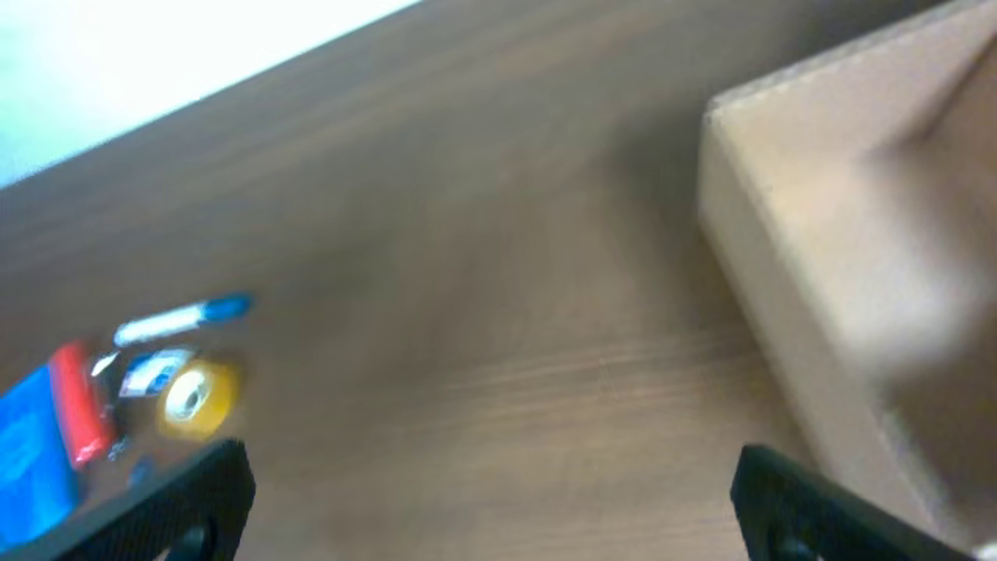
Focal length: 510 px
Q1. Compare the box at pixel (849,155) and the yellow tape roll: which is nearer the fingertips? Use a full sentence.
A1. Comparing distances from the fingertips to the box at pixel (849,155) and to the yellow tape roll, the shorter one belongs to the box.

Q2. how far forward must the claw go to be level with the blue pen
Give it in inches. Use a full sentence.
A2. Counting only the direction the gripper points, the blue pen is ahead of the jaw tips by 11.7 in.

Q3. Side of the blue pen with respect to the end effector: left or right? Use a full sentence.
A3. Aligning the TCP with the blue pen requires a shift to the left.

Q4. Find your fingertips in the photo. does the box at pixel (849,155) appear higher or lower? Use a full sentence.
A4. The box at pixel (849,155) is higher in the photo.

